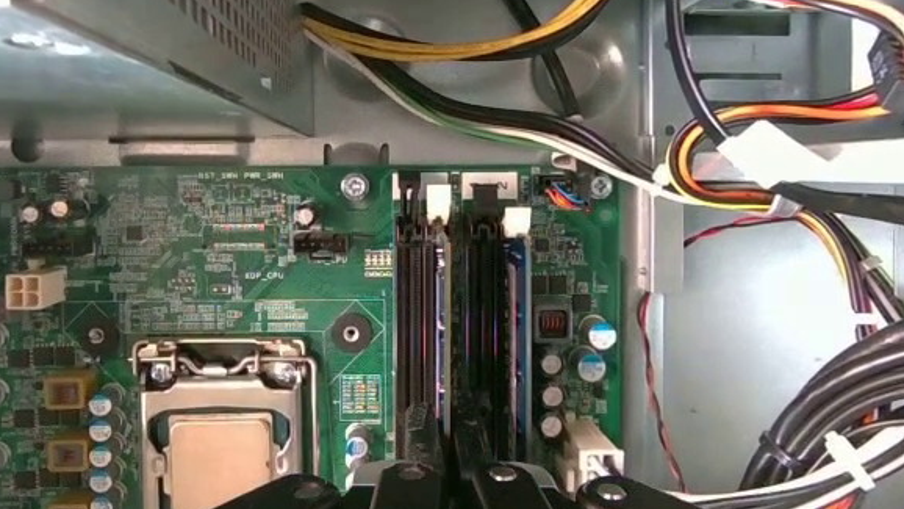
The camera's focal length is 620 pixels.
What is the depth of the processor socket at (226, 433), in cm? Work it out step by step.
True size ≈ 5.0 cm
Edge pixels: (141, 439), (317, 428)
Size in pixels = √((317 − 141)² + (439 − 428)²) = 176 px
Distance = focal length × true size / size in pixels = 620 × 5.0 / 176 = 17.6 cm
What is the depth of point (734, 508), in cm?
13.8
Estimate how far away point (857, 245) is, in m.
0.155
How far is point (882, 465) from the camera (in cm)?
12.9
